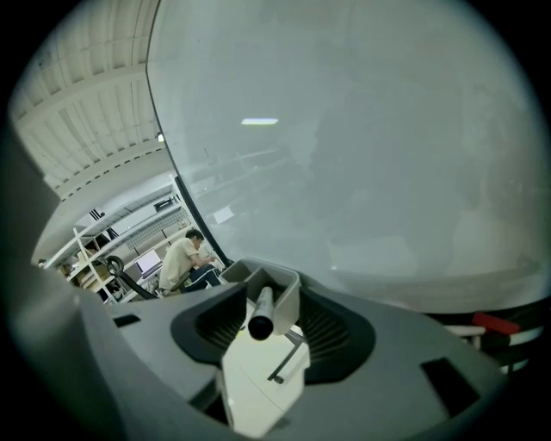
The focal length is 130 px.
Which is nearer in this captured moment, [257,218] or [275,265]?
[257,218]

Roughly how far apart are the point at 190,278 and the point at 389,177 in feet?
5.128

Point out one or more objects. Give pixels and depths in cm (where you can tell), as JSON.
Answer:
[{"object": "marker", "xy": [260, 311]}, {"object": "little grey tray", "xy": [290, 300], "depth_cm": 14.0}]

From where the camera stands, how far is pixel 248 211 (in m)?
0.167

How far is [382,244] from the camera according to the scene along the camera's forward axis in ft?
0.247

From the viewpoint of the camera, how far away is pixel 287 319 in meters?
0.136

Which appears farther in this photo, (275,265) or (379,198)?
(275,265)

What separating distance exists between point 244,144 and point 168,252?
1614 mm

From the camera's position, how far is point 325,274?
13.3cm

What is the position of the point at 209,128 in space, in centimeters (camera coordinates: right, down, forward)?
(-8.1, -11.3, 13.1)

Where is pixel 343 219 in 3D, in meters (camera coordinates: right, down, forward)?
(0.049, -0.001, 0.087)

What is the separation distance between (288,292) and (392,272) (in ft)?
0.353

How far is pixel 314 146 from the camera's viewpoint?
7.4 centimetres

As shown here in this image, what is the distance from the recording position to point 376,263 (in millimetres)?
85

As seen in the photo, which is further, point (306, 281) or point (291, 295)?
point (306, 281)

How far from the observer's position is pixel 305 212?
0.108 m

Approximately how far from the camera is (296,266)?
0.163 metres

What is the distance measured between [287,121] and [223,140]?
87 millimetres
